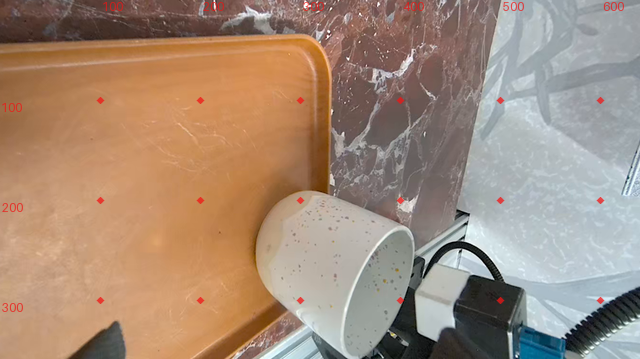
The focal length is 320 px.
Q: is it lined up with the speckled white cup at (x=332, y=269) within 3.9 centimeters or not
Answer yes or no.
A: no
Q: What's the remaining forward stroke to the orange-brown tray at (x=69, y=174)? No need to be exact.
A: Roughly 8 centimeters.
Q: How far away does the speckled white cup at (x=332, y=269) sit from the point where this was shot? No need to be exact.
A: Around 19 centimeters.
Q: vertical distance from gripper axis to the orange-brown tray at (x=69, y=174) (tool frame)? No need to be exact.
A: Jog 1 centimeter up.
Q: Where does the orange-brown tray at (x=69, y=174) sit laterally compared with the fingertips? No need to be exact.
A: Something like 10 centimeters left.
